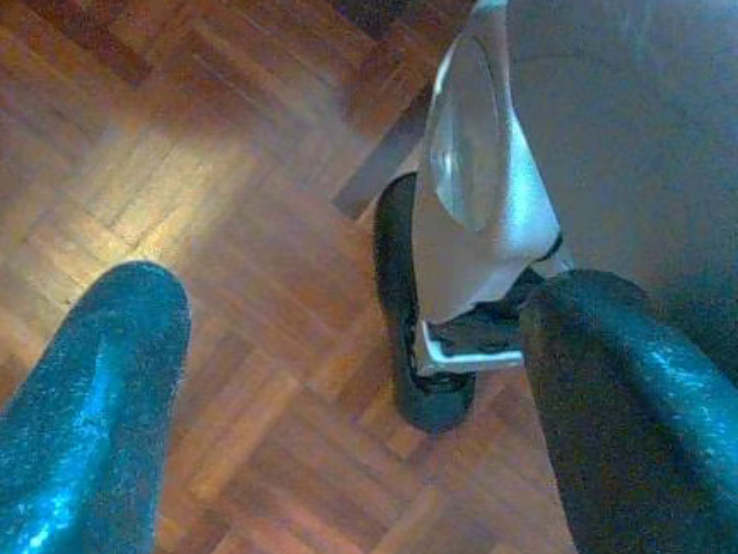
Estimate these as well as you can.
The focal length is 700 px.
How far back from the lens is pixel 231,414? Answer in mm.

553 mm.

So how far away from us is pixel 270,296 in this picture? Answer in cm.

55.7 cm.

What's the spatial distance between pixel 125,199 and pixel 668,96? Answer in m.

0.506 m.

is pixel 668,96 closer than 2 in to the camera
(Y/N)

N.

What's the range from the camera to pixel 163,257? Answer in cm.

54.7 cm.

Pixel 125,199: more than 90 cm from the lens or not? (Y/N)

N.

